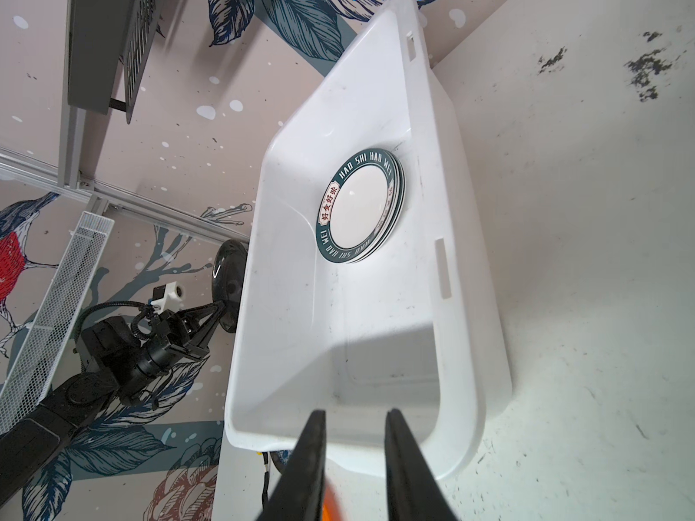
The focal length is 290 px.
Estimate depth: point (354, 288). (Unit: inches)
Around 17.9in

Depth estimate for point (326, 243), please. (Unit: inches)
Around 19.5in

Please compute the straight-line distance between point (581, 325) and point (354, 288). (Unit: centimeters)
Around 28.4cm

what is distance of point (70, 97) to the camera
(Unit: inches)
Around 13.5in

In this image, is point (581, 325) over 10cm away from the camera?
Yes

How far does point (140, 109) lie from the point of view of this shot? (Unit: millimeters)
Around 551mm

